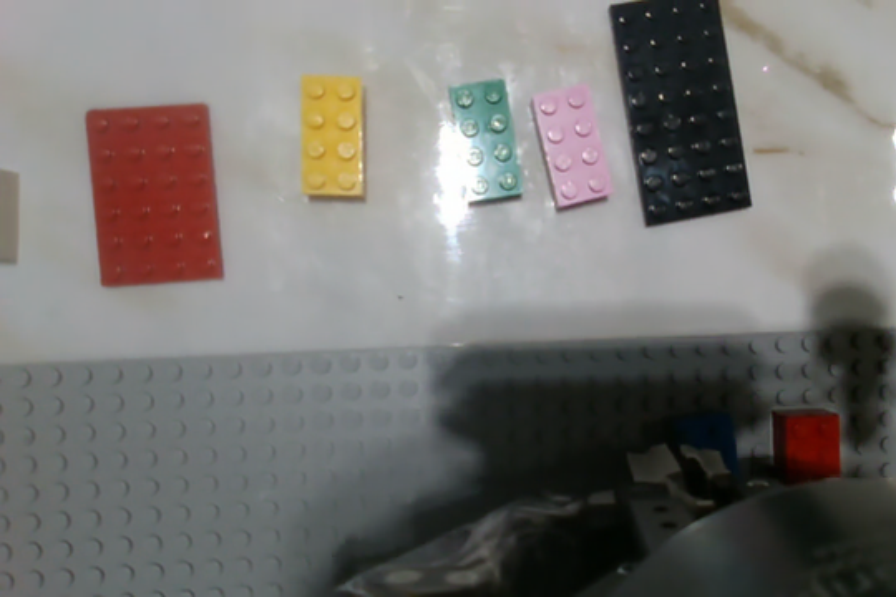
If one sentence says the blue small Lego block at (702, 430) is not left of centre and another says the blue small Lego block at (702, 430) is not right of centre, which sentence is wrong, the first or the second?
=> the second
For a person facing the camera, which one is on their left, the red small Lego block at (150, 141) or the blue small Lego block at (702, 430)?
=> the blue small Lego block
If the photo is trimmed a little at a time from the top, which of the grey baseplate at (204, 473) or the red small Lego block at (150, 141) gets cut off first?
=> the red small Lego block
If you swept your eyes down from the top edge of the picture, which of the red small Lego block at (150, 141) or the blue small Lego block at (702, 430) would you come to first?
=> the red small Lego block
